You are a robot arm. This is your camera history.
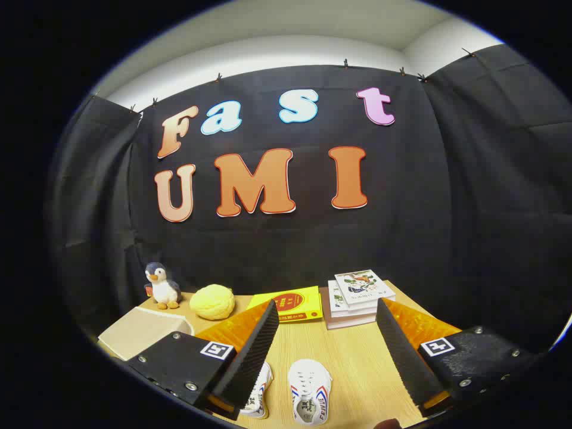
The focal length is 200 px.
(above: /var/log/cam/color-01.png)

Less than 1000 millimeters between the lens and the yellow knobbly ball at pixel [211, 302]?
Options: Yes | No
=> Yes
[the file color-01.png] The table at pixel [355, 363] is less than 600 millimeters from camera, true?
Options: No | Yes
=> Yes
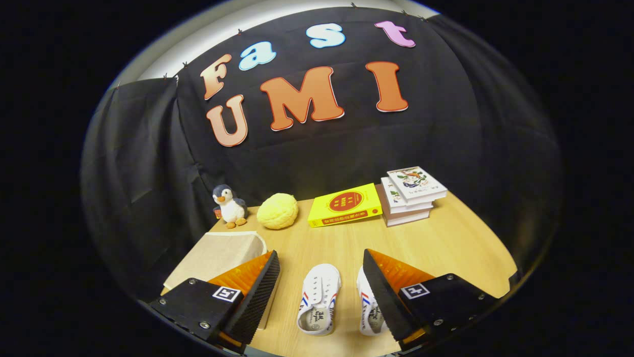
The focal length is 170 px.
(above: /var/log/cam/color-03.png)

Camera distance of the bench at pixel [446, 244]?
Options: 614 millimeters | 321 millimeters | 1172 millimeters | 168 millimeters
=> 321 millimeters
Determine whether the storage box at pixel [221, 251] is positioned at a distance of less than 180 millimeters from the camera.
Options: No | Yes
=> No
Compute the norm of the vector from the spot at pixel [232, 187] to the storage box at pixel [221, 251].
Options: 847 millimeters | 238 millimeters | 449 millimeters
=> 847 millimeters
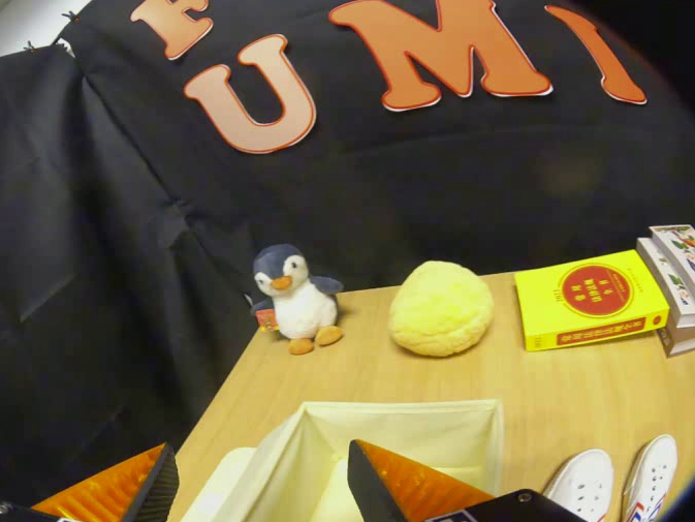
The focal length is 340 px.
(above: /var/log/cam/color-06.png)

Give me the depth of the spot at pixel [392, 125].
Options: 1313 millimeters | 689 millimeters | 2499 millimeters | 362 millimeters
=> 689 millimeters
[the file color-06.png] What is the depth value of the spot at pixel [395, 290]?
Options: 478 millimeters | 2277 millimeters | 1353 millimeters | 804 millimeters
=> 804 millimeters
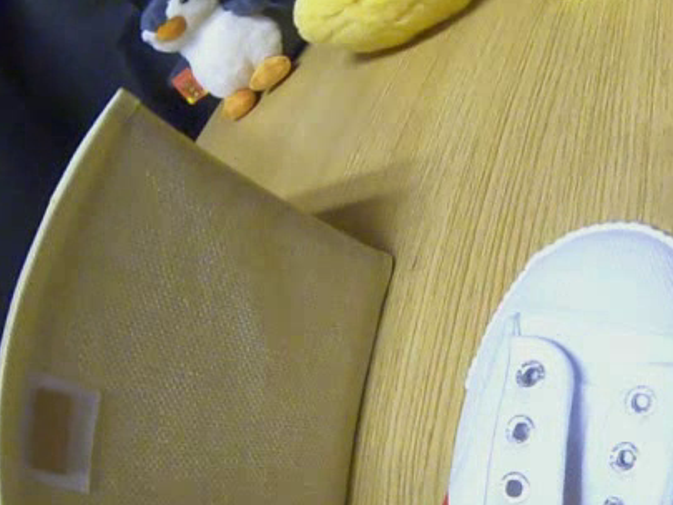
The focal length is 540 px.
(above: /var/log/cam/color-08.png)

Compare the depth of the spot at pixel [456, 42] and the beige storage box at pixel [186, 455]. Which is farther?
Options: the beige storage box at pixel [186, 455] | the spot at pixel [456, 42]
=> the spot at pixel [456, 42]
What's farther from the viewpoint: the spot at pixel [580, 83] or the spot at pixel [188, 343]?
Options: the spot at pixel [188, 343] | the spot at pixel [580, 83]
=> the spot at pixel [580, 83]
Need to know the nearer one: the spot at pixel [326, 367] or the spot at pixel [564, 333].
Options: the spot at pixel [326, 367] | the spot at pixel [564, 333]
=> the spot at pixel [564, 333]
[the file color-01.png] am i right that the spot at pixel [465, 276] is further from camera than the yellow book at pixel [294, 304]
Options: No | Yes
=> Yes
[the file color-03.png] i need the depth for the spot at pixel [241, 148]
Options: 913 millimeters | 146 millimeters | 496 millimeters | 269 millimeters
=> 913 millimeters
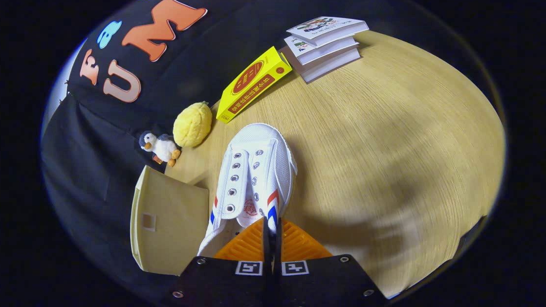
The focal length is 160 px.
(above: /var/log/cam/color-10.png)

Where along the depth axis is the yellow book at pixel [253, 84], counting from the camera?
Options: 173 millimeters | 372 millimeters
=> 372 millimeters
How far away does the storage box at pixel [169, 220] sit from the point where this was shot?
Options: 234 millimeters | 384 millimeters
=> 234 millimeters
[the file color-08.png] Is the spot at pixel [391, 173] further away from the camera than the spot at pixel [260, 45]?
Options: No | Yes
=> No
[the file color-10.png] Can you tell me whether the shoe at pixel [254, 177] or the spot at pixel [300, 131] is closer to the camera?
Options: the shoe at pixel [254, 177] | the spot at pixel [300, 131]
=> the shoe at pixel [254, 177]
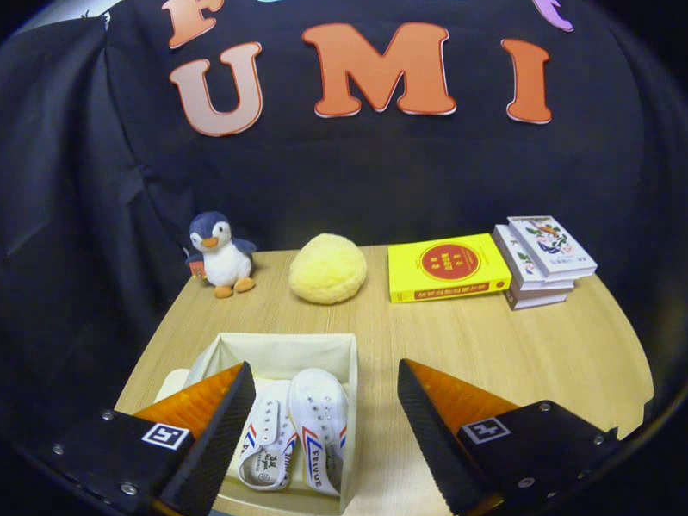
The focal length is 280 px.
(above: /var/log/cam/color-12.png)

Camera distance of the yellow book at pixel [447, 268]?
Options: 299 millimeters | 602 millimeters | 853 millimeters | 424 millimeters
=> 602 millimeters
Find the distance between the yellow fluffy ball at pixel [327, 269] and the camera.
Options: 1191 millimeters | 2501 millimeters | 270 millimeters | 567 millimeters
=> 567 millimeters
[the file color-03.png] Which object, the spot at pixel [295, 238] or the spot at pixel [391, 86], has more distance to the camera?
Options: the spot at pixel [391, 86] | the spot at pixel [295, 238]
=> the spot at pixel [391, 86]
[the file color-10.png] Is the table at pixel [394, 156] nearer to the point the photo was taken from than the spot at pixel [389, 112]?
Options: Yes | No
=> Yes
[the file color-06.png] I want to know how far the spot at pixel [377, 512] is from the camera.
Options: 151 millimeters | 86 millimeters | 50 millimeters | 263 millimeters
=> 86 millimeters
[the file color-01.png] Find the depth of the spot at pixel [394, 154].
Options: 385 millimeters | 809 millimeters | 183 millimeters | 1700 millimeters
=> 809 millimeters
